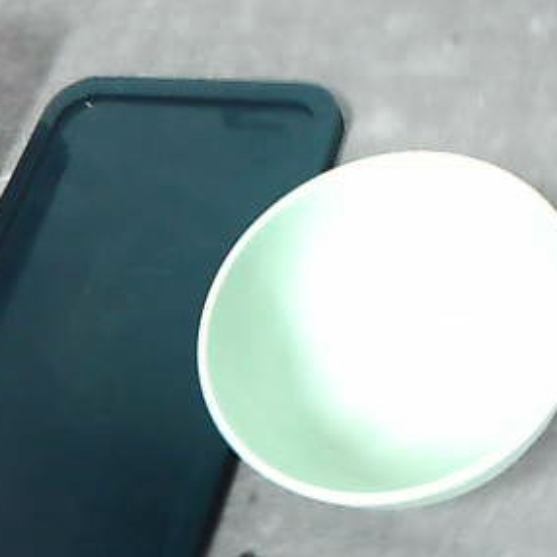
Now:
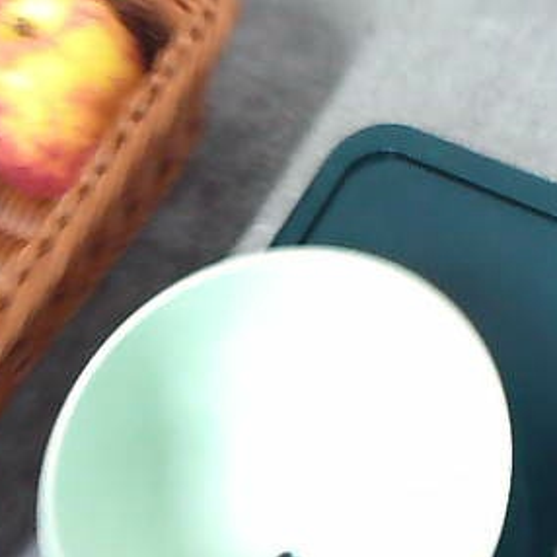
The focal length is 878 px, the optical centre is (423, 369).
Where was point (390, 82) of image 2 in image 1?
[85, 58]
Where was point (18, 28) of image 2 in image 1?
out of view
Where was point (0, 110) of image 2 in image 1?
out of view
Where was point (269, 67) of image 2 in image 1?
out of view
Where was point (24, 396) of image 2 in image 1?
out of view
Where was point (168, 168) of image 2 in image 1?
out of view
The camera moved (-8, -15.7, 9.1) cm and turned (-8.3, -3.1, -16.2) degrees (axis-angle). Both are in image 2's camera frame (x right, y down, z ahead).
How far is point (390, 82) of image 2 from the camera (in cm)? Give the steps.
In image 1: (85, 58)
Lens distortion: small
With the camera's turn undone = (85, 58) rotated by (8.3, 3.1, 16.2) degrees = (239, -168)
Shift in y = -168 − 82 = -250 px
Pixels from centre = -168 − 369 = -537 px
Depth = (focal length × move down − pixels from centre × move ahead) / shift = (878 × (-15.7) − (-537) × 9.1) / (-250) = (-13784.6 − (-4886.7)) / (-250) = -8897.9 / (-250) = 35.6 cm
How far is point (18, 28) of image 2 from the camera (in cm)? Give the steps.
In image 1: out of view, so can't triangulate
Depth by eye ≈ 29.1 cm
